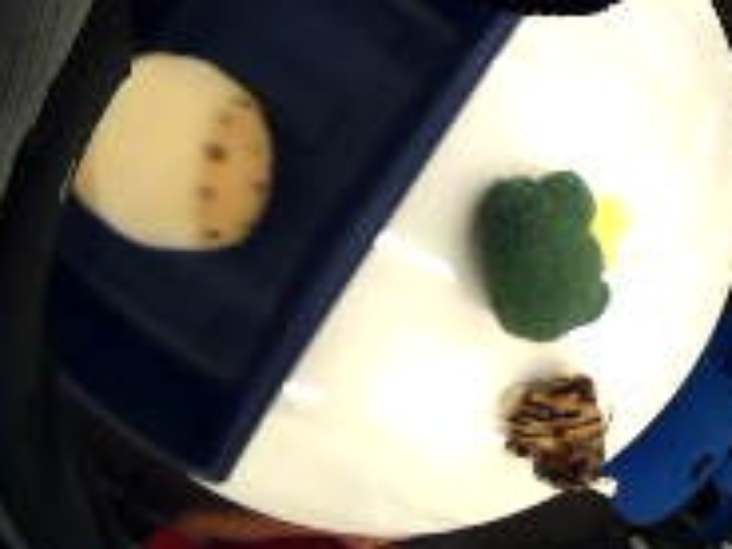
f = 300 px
Question: What depth does the camera see pixel x=383, y=463 at? [centimeters] Leave out the unit.
Answer: 28.4

Question: closer one? pixel x=431, y=141 / pixel x=483, y=364
Answer: pixel x=431, y=141

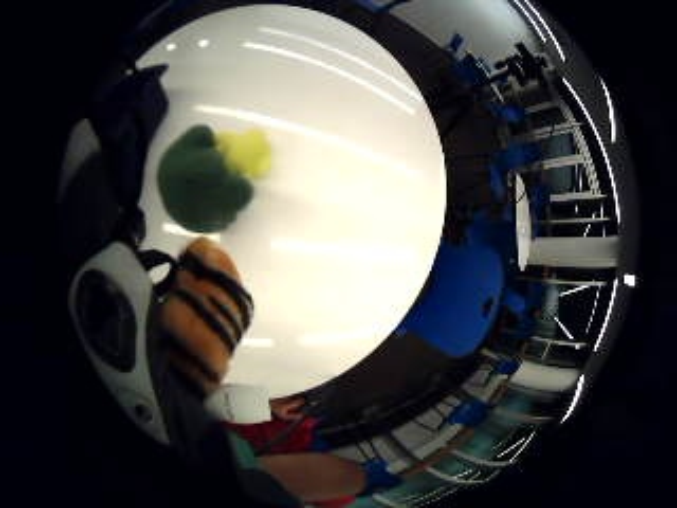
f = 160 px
Question: What depth does the camera see pixel x=333, y=373 at? [centimeters] Leave out the unit.
Answer: 27.2

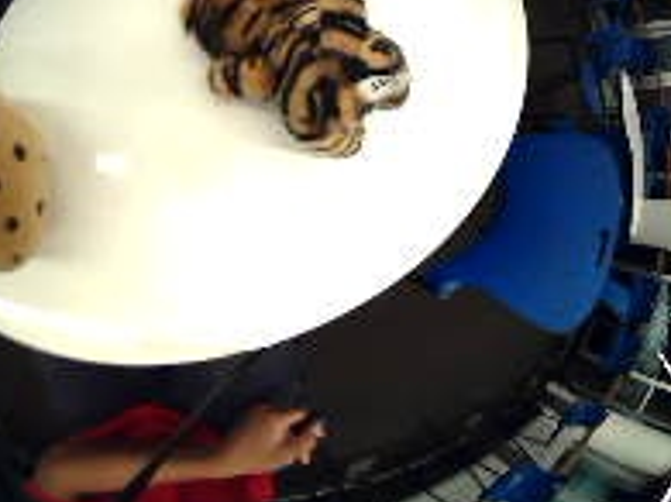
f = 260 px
Question: What depth does the camera see pixel x=304, y=318 at? [centimeters] Leave out the unit.
Answer: 21.8

